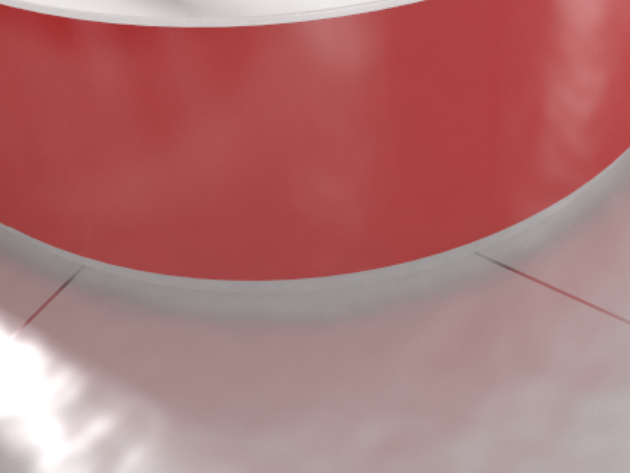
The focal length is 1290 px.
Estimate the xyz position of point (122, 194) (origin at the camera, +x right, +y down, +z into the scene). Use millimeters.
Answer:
(-434, -95, 2907)

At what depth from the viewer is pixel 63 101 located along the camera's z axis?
8.97 feet

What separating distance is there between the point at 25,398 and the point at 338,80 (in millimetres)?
1068

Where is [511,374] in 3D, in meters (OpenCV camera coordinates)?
(0.45, 0.32, 2.96)

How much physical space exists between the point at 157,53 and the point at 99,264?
0.82 m

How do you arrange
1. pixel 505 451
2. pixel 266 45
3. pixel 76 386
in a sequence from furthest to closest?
pixel 76 386 → pixel 505 451 → pixel 266 45

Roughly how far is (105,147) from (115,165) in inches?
2.1

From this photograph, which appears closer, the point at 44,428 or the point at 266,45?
the point at 266,45

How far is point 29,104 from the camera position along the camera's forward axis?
9.14 feet

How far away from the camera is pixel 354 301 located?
3.13 m

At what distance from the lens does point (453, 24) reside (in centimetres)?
258

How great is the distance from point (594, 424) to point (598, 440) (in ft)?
0.14

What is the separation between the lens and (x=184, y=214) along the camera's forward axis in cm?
291

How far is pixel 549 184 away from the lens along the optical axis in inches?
122

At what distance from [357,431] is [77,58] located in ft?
3.34

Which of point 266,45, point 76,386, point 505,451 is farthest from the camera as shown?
point 76,386

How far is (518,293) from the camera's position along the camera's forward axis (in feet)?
10.2

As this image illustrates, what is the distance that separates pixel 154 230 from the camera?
298cm

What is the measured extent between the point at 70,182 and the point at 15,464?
0.65 metres

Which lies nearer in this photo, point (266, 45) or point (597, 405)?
point (266, 45)

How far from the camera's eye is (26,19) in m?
2.59

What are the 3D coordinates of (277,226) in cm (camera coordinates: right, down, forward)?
(-9, -2, 292)
